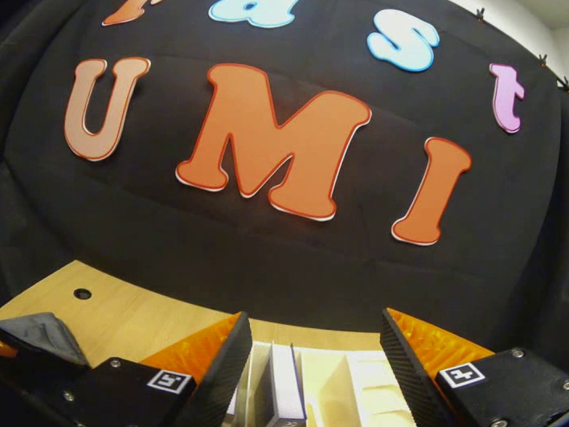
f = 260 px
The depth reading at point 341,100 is 49.2 cm.
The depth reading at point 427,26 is 42.9 cm.
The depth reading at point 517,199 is 56.9 cm.
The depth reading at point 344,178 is 54.8 cm.
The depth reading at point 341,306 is 65.7 cm.
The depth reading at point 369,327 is 68.7 cm.
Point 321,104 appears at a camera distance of 49.5 cm.
